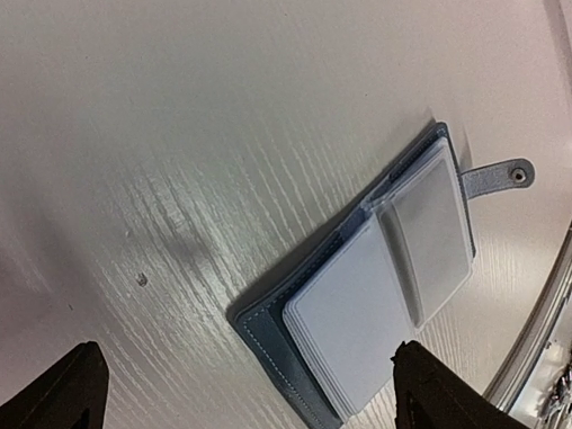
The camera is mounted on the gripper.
does the gripper's pointing line pass within 0.05 m of the stitched blue cover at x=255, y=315
Write 1 for yes and 0 for no. 1
